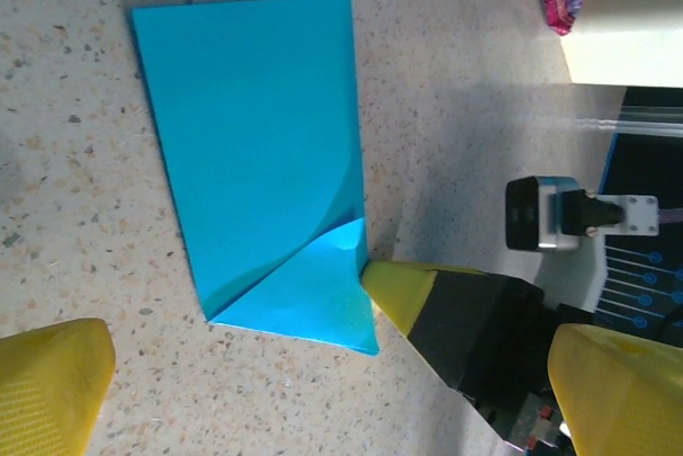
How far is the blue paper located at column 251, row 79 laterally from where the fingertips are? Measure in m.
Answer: 0.029 m left
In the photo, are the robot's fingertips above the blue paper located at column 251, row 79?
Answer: no
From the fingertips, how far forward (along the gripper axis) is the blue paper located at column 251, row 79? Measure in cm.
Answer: 9.2 cm
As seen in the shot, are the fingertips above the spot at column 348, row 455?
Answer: yes
